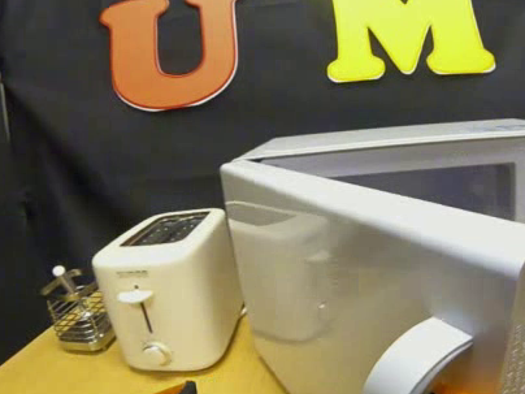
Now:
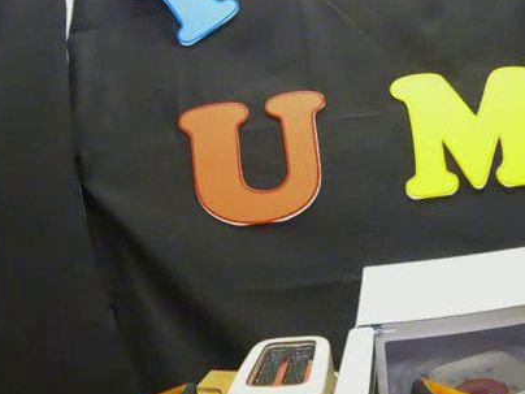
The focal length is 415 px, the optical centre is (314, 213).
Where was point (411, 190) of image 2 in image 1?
[332, 73]
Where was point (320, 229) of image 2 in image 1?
[235, 114]
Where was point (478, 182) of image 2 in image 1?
[407, 68]
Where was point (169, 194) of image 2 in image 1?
[86, 85]
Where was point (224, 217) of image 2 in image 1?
[137, 104]
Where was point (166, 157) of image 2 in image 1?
[86, 52]
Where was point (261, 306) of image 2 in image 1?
[172, 194]
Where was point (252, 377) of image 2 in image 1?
[129, 241]
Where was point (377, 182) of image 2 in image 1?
[297, 67]
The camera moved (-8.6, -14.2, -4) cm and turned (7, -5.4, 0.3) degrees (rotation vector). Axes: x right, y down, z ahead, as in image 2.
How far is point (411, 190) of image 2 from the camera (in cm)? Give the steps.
In image 1: (332, 73)
Lens distortion: too large to triangulate
Estimated depth ≈ 78.5 cm
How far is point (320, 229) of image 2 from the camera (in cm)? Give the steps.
In image 1: (235, 114)
Lens distortion: too large to triangulate
Estimated depth ≈ 78.8 cm
